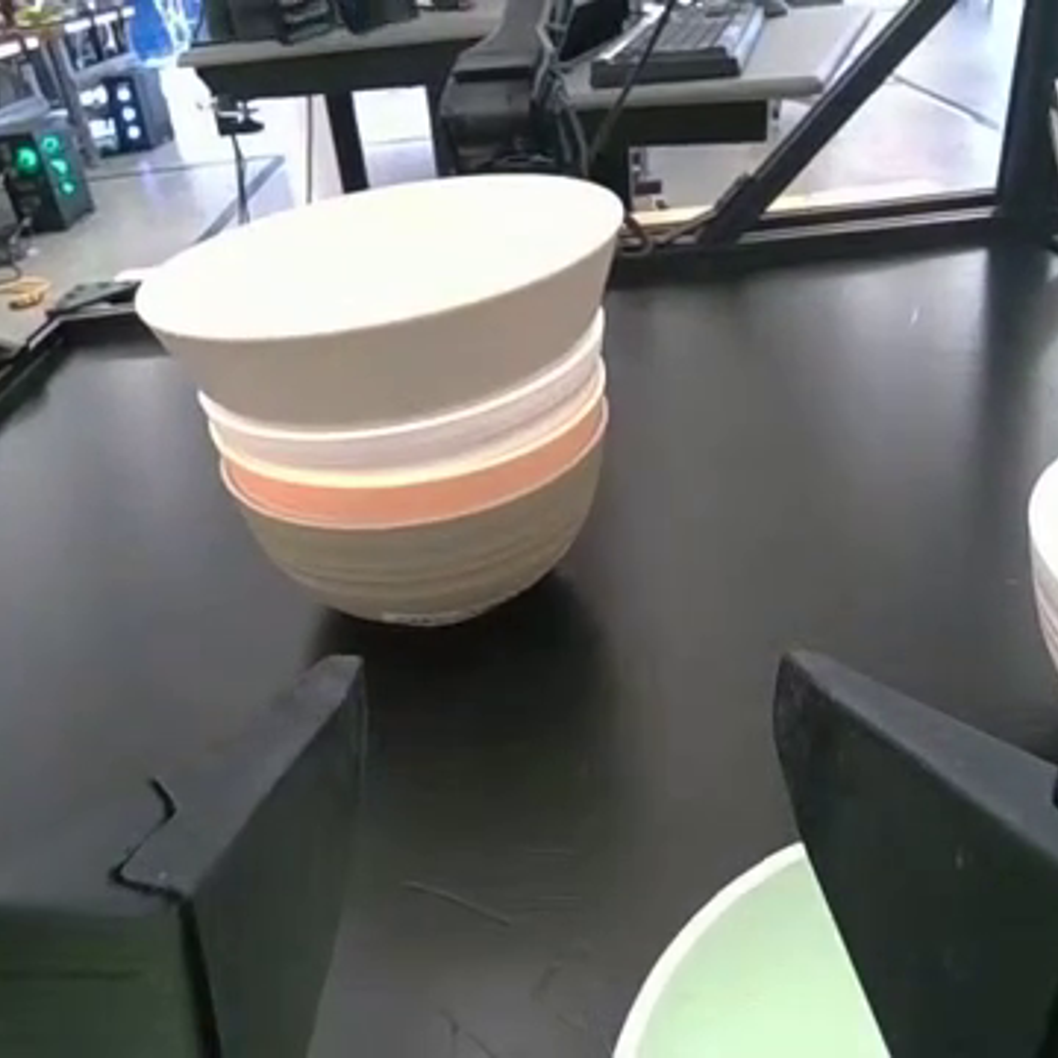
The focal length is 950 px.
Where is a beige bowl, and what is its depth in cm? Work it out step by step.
Position in the image: (433, 571)
Edges: (265, 550), (579, 525)
Span in pixels = √((579 - 265)² + (550 - 525)²) = 315 px
Actual span ≈ 11.6 cm
Depth = focal length · actual span / span in pixels = 950 · 11.6 / 315 = 35.0 cm
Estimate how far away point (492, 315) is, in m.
0.278
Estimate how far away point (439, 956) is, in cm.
26.7
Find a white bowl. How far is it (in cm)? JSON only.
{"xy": [471, 436], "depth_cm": 30.4}
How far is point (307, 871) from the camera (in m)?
0.082
